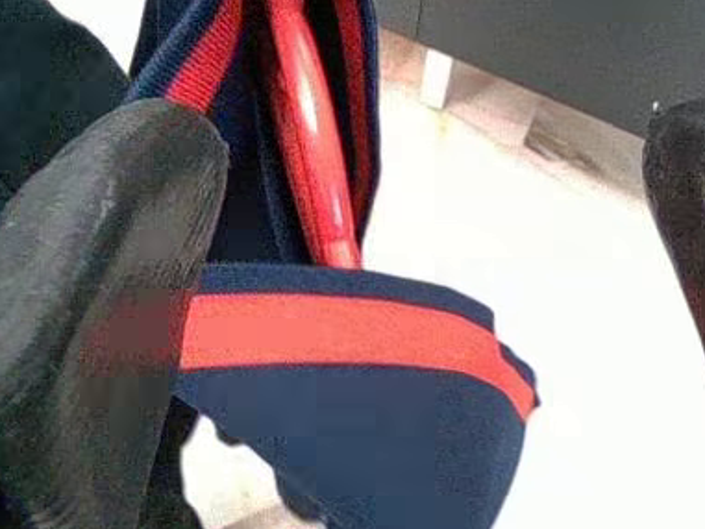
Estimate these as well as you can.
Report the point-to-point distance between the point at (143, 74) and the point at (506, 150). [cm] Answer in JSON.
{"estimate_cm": 99.6}
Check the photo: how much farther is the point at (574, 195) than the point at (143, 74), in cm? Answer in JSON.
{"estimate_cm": 91.9}
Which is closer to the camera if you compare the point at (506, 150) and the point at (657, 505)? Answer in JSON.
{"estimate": "point at (657, 505)"}
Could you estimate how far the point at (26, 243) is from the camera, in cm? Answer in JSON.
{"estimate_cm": 6.6}
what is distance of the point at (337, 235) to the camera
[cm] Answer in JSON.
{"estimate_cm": 15.5}
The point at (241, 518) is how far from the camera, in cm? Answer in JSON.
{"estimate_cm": 81.4}
